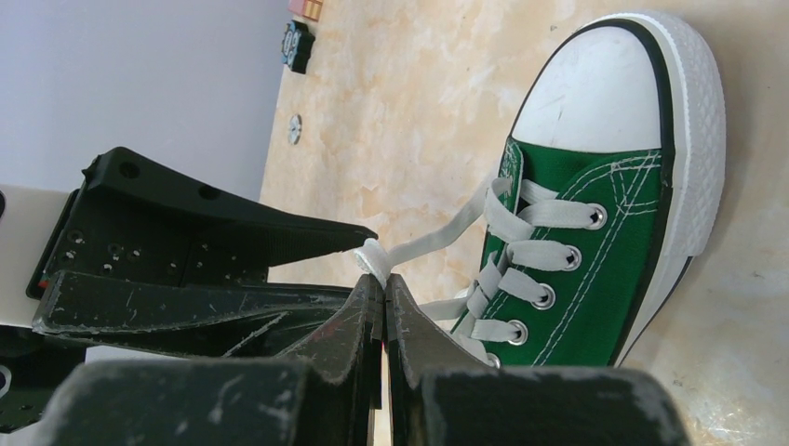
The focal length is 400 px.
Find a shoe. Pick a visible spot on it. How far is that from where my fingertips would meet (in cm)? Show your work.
Where the fingertips would meet: at (383, 281), depth ~ 14.9 cm
Shoe: at (598, 200), depth ~ 14.2 cm
Ahead = object depth - fingertip depth = 14.2 - 14.9 = -0.7 cm
Right of the fingertips ~ 7.7 cm
Down from the fingertips ~ -3.0 cm
Distance = sqrt(ahead**2 + right**2 + down**2) = sqrt((-0.7)**2 + 7.7**2 + (-3.0)**2) = 8.3 cm
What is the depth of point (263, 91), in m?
0.633
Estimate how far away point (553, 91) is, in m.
0.166
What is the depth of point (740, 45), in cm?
14.8
